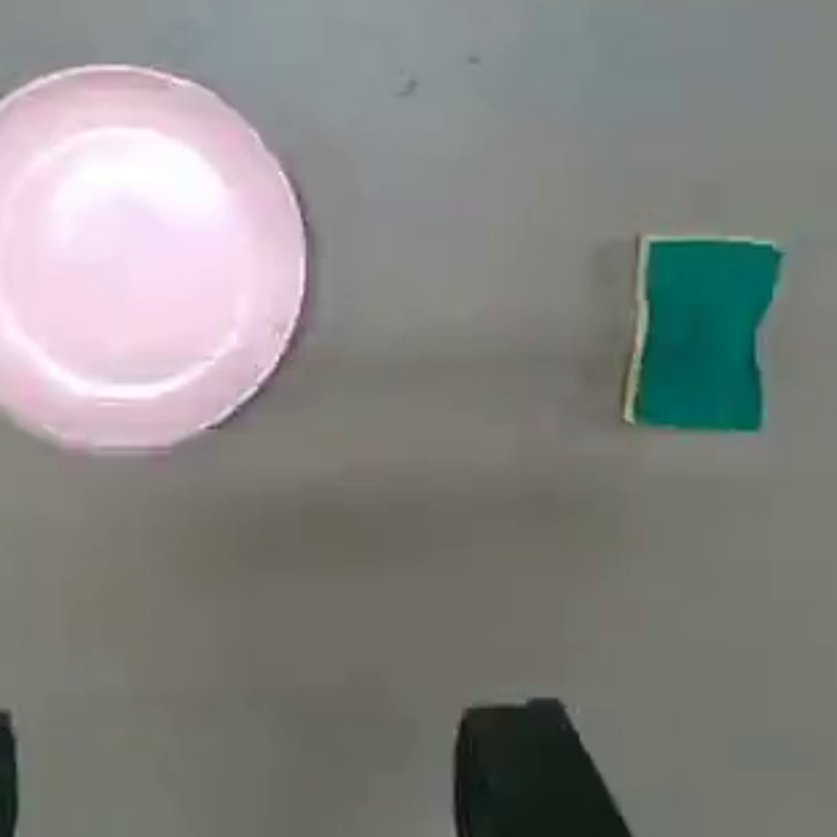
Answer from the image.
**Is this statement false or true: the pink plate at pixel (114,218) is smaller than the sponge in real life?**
false

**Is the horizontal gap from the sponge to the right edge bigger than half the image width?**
no

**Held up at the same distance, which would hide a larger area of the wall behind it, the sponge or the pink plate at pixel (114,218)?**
the pink plate

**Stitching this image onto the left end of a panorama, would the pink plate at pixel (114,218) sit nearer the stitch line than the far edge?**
no

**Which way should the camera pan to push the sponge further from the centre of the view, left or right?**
left

